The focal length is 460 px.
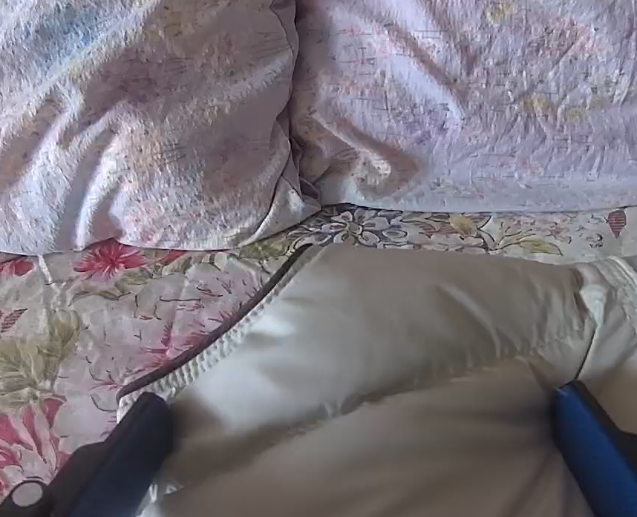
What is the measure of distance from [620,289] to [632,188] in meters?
0.206

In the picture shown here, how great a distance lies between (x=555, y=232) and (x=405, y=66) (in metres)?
0.138

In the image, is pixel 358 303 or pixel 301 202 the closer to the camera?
pixel 358 303

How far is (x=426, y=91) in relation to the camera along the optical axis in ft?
0.857

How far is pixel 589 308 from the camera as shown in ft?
0.370

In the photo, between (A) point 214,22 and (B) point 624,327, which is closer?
(B) point 624,327

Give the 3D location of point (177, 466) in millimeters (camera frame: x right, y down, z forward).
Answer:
(-36, 51, 101)

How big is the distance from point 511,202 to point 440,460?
21.7 cm

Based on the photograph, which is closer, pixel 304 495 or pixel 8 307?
pixel 304 495

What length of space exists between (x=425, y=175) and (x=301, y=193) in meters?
0.080

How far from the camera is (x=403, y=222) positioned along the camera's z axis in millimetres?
272

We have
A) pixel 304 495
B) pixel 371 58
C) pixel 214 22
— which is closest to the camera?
pixel 304 495

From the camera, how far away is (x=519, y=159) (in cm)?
27.0

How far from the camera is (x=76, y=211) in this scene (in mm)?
259

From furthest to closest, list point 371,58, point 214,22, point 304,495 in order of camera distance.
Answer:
point 371,58 → point 214,22 → point 304,495

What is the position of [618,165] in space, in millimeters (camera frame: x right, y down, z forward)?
(208, -67, 265)

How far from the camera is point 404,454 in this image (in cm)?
9.4

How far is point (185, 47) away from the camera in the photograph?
23.5 cm

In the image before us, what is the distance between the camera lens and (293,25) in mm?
267

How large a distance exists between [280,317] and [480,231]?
0.606 feet

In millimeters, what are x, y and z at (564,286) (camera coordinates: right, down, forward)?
(69, 8, 116)

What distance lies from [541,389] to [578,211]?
0.208 meters

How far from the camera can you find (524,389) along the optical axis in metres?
0.103
